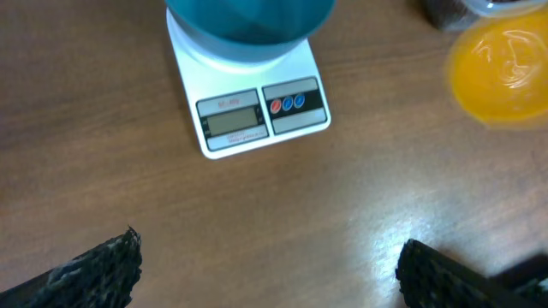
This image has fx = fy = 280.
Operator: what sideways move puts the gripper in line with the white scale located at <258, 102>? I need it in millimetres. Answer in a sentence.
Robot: I need to move sideways to line up with the white scale located at <258, 102>, and the move is 18 millimeters left.
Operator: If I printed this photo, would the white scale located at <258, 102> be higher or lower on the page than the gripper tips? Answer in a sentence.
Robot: In the photo, the white scale located at <258, 102> appears higher than the gripper tips.
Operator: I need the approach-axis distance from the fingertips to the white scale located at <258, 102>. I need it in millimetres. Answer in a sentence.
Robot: The forward offset of the white scale located at <258, 102> from the gripper's fingertips along the approach axis is 230 millimeters.
